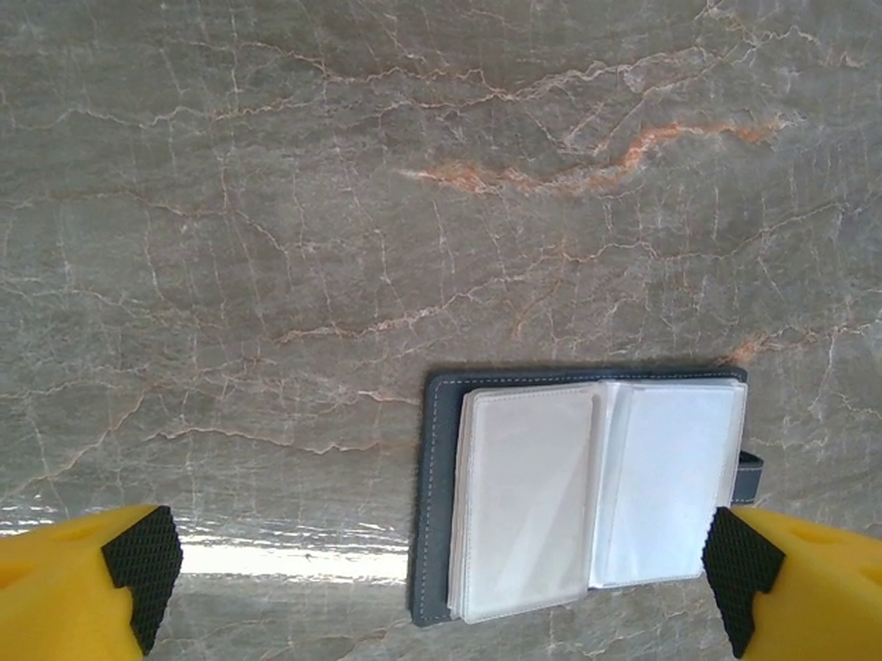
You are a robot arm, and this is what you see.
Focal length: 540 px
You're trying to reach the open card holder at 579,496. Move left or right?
right
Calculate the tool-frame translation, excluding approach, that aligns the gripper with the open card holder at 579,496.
right: 0.057 meters / down: 0.087 meters
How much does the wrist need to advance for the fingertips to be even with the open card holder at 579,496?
0.104 meters
